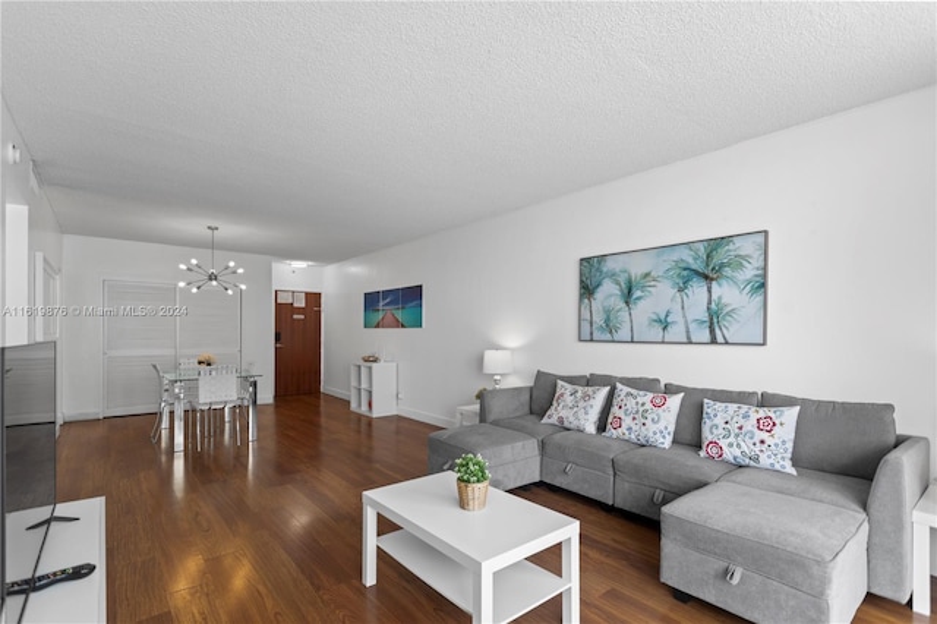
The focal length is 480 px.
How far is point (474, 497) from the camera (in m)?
2.152
